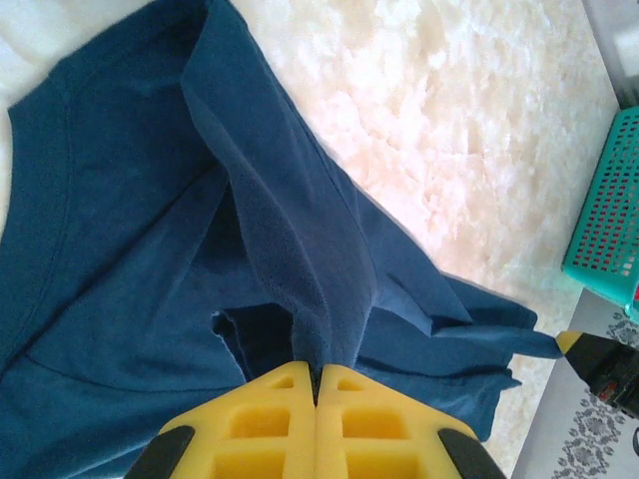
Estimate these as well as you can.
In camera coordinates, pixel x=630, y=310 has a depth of 55 cm.
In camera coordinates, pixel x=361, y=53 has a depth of 29 cm.
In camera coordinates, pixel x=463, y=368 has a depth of 49 cm.
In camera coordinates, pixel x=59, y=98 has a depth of 19 cm.
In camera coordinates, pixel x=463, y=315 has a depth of 44 cm.
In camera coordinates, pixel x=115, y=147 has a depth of 21 cm.
